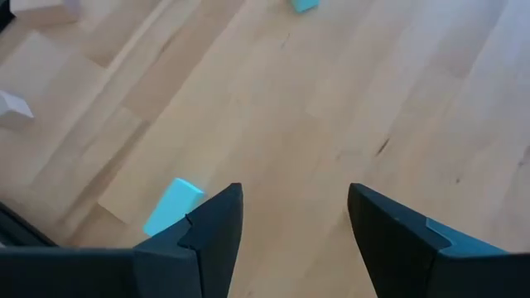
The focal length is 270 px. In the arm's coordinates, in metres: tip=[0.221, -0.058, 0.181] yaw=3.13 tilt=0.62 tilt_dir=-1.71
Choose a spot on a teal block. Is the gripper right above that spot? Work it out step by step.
Teal block: pixel (172, 206)
Where the gripper would land: (261, 214)
Offset right in the image ~ -0.091 m
Offset up in the image ~ 0.007 m
Image right, in the arm's axes = (cos(yaw), sin(yaw)) = (cos(3.13), sin(3.13)) = (-1.000, 0.012)
Image up, in the arm's axes = (-sin(yaw), cos(yaw)) = (-0.012, -1.000)
Move = offset right * image right + offset up * image up = -0.091 * (-1.000, 0.012) + 0.007 * (-0.012, -1.000) = (0.091, -0.008) m
New position = tip + move = (0.221, -0.058) + (0.091, -0.008) = (0.312, -0.066) m
Length of the move = sqrt(0.091**2 + (-0.008)**2) = 0.091 m
Lined up (within 0.02 m)? 0.091 >= 0.02, so no
